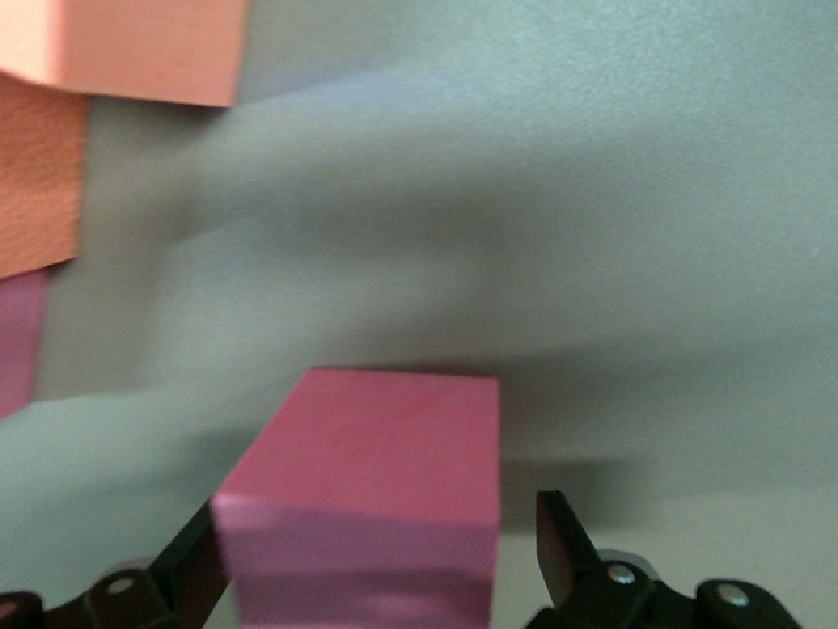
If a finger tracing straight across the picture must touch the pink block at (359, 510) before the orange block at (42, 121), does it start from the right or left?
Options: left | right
right
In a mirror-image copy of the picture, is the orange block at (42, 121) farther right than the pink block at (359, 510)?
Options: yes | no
yes
